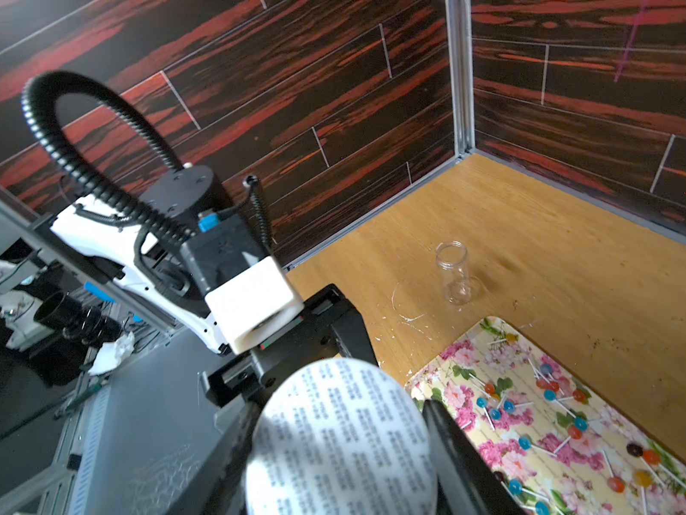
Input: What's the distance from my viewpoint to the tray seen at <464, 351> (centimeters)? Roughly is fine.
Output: It's roughly 51 centimeters from the lens.
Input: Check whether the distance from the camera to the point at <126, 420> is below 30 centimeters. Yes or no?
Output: No.
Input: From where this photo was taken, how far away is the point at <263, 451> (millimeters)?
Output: Approximately 76 millimeters.
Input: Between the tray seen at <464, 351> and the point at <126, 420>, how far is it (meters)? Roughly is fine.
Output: Close to 0.77 meters.
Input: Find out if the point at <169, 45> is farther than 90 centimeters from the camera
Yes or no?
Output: No.
